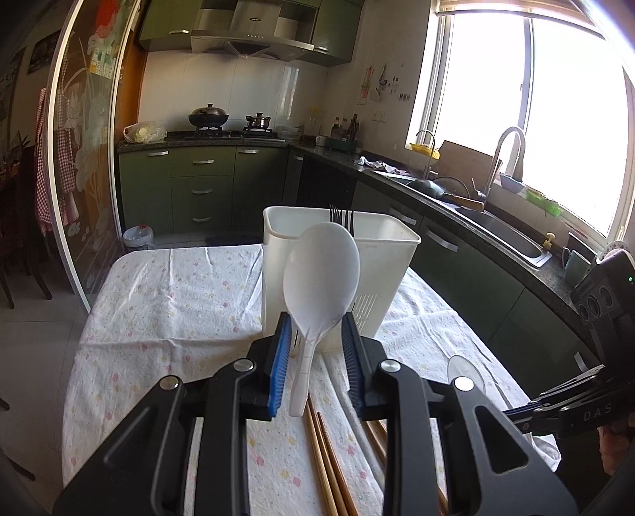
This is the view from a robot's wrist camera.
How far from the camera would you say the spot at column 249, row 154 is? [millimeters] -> Approximately 1588 mm
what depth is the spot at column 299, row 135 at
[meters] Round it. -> Approximately 2.09 m
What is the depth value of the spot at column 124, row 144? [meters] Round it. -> Approximately 1.14 m
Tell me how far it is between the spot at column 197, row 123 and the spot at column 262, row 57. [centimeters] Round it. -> Approximately 90 cm
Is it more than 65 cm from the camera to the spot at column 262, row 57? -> Yes
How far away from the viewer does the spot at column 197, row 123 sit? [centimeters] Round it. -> Approximately 147 cm
